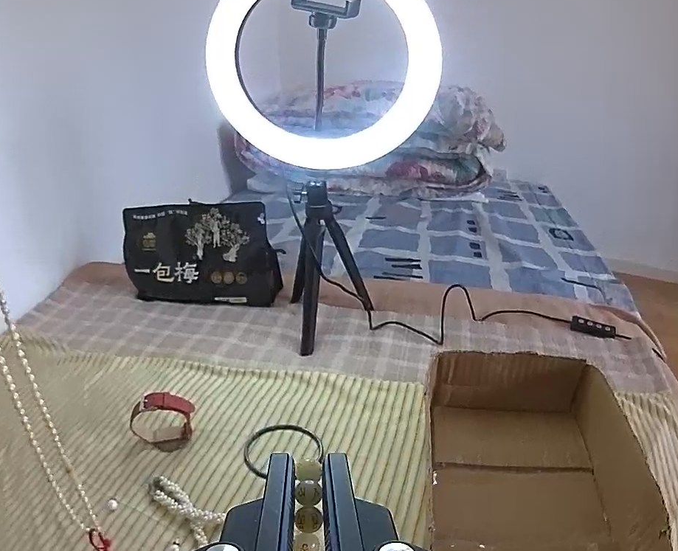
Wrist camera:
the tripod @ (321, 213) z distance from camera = 53.7 cm.
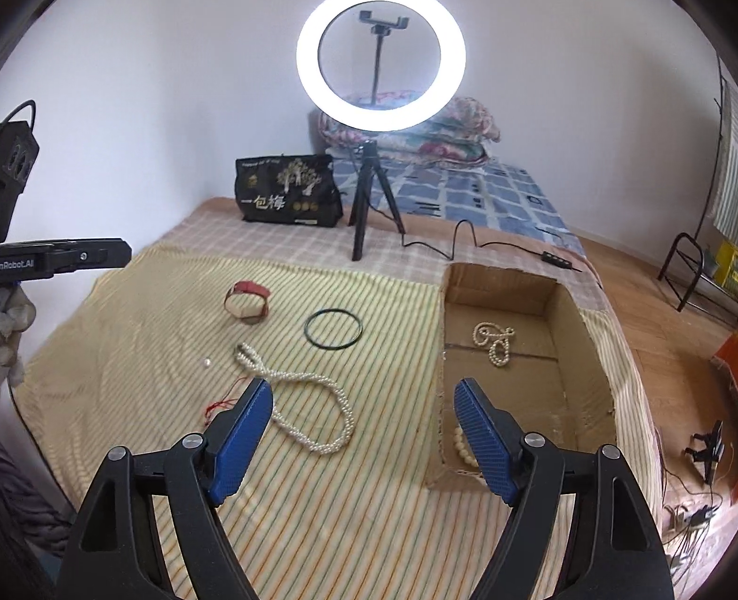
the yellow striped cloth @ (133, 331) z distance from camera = 32.3 cm.
